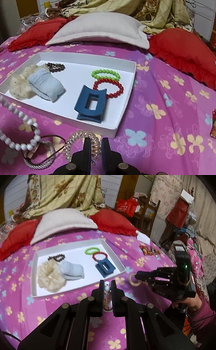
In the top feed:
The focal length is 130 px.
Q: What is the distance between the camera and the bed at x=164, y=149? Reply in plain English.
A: The distance between the lens and the bed at x=164, y=149 is 18.2cm.
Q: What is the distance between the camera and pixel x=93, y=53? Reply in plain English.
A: The distance between the lens and pixel x=93, y=53 is 43.8cm.
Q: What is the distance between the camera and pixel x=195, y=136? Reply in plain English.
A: The distance between the lens and pixel x=195, y=136 is 19.8cm.
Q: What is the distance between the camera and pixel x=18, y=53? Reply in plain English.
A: The distance between the lens and pixel x=18, y=53 is 51.3cm.
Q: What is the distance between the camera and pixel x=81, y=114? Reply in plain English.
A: The distance between the lens and pixel x=81, y=114 is 22.2cm.
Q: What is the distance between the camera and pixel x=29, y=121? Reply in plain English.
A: The distance between the lens and pixel x=29, y=121 is 13.9cm.
